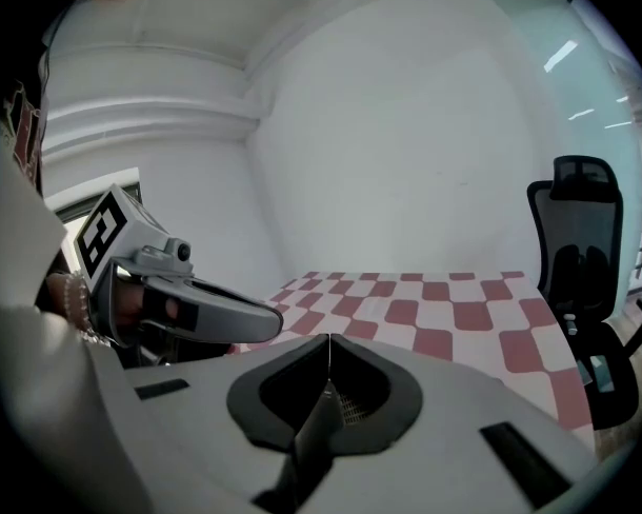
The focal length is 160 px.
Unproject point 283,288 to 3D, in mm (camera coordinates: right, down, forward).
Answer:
(-152, 126, 633)

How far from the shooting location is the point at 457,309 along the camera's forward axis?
249 mm

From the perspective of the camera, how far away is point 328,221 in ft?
3.91

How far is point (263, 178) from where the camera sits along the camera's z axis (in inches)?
55.56

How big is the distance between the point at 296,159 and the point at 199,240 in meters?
1.02

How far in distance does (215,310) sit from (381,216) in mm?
1021

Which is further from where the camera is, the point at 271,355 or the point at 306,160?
the point at 306,160

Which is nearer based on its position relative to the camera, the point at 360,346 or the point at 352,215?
the point at 360,346

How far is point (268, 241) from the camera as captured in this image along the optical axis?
1.66 m

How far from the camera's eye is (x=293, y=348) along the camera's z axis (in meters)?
0.08

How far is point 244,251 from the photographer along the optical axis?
4.747 ft

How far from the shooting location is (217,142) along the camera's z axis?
3.859ft

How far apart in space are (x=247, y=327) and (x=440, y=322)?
31.4 centimetres

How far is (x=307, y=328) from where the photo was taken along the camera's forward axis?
355 mm

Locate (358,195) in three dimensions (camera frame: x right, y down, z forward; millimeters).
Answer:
(245, -408, 989)

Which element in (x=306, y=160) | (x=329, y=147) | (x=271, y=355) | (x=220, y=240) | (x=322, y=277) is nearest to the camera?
(x=271, y=355)

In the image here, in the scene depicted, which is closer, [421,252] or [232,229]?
[421,252]

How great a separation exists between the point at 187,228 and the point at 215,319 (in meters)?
1.41

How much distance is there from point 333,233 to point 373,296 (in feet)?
2.83

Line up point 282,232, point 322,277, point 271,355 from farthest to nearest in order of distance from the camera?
point 282,232
point 322,277
point 271,355

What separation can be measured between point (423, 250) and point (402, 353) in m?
1.01

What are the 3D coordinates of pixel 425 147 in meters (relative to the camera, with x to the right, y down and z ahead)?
(0.566, -0.597, 0.661)

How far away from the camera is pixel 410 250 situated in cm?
92.1
